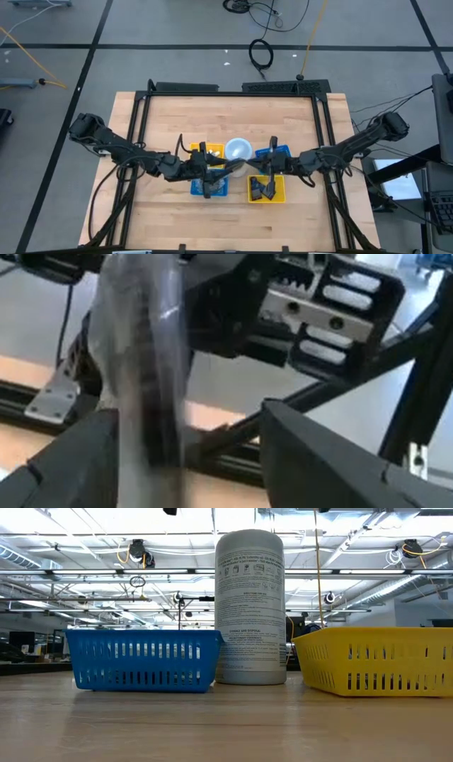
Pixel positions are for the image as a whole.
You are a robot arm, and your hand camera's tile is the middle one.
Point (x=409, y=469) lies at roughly 0.580 m from the camera.
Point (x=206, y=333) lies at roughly 0.213 m from the camera.
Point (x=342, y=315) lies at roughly 0.230 m from the camera.
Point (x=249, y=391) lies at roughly 2.779 m from the camera.
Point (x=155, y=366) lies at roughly 0.115 m from the camera.
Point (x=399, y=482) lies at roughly 0.076 m from the camera.
